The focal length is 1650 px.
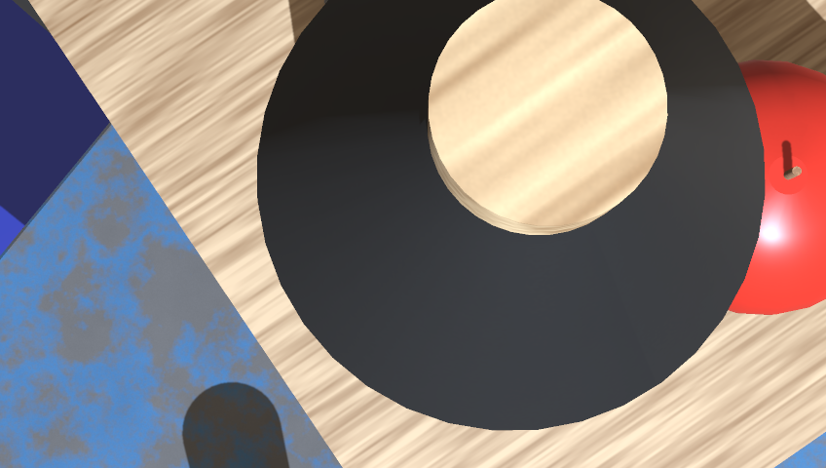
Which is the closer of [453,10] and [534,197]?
[534,197]

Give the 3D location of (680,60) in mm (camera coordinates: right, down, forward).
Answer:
(42, -27, 257)

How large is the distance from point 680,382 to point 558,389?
9.92 inches

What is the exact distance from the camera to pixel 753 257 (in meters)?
0.454

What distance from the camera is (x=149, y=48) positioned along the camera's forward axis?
52.1 cm

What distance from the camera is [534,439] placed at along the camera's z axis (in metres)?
0.512

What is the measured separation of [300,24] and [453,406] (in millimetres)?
267

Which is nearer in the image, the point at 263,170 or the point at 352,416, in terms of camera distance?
the point at 263,170

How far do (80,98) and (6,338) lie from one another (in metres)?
0.768

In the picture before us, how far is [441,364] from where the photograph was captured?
0.265 m

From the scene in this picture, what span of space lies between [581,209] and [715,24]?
331 millimetres

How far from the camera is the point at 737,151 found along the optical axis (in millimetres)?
271

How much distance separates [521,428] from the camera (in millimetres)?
281

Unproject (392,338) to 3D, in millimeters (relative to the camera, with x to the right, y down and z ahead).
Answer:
(-3, 17, 265)

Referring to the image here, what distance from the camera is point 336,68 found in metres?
0.265

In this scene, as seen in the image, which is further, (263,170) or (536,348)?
(263,170)

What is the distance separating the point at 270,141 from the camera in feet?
0.920

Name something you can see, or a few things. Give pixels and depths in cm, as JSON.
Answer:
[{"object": "bottle", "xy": [508, 199], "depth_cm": 20.5}]
